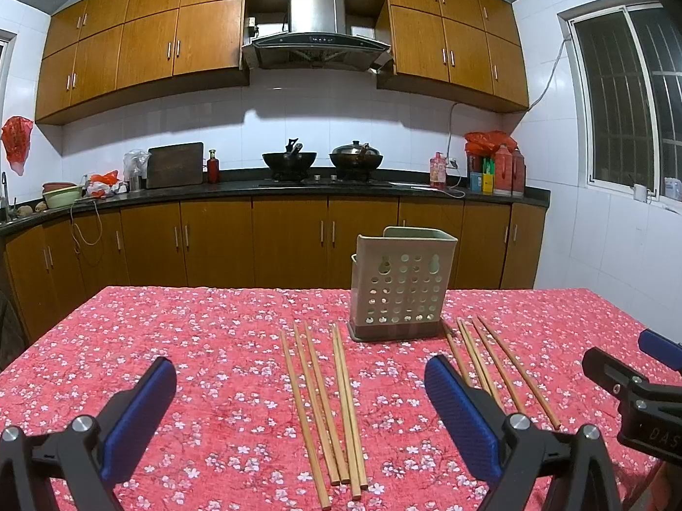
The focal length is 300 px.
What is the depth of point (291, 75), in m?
1.739
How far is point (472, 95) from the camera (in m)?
1.589
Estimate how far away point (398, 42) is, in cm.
135.4
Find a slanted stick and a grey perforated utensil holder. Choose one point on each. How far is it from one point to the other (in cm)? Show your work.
Slanted stick: pixel (301, 351), depth ≈ 36.4 cm
Grey perforated utensil holder: pixel (401, 269), depth ≈ 36.3 cm
Gap across the image ≈ 16.1 cm
Depth gap = 36.4 − 36.3 = 0.1 cm
Distance = √(gap across the image² + depth gap²) = √(16.1² + 0.1²) = 16.1 cm
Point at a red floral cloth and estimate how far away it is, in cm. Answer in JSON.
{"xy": [219, 495], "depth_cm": 17.8}
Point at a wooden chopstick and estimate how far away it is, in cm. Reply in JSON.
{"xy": [322, 495], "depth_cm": 18.1}
